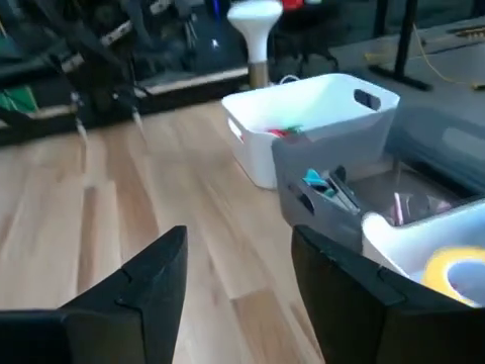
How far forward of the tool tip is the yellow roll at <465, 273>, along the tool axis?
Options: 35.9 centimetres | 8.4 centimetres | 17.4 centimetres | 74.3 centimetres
8.4 centimetres
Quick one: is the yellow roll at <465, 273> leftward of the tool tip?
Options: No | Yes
No
